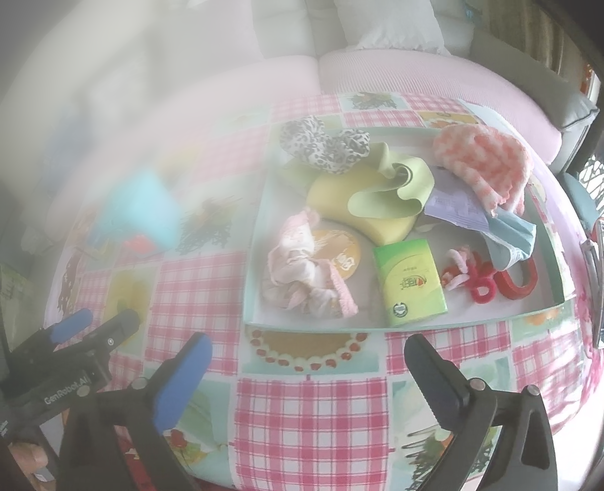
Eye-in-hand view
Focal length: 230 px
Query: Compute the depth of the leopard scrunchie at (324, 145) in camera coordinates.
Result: It's roughly 7.9 in from the lens.
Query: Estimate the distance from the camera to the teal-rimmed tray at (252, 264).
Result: Its depth is about 7.4 in.
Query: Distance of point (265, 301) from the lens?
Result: The camera is 7.8 in from point (265, 301).
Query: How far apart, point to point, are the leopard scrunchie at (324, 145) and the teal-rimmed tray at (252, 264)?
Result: They're about 5.1 in apart.
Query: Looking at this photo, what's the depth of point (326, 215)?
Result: Its depth is about 8.0 in.
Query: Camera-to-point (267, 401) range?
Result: Maybe 6.3 in.
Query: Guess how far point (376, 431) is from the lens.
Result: 5.3 in, roughly.
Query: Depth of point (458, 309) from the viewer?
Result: Approximately 6.3 in.
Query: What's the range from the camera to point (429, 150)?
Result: Estimated at 9.3 in.
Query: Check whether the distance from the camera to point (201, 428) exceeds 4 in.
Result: yes
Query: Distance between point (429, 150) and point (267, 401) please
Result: Straight line: 12.7 in.
